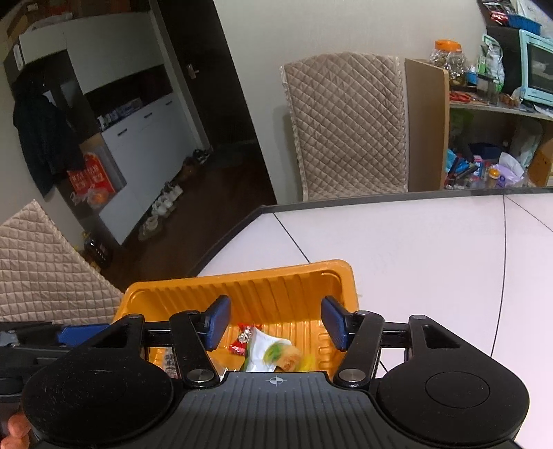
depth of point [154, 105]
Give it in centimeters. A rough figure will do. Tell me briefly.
Roughly 210cm.
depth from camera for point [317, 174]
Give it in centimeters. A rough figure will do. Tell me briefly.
102cm, roughly.
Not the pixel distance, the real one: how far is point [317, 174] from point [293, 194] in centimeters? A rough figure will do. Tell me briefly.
It comes to 43cm.
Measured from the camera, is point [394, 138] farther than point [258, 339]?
yes
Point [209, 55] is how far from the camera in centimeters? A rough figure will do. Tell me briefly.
Around 219cm.
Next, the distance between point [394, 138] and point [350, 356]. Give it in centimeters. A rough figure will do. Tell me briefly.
Roughly 99cm.
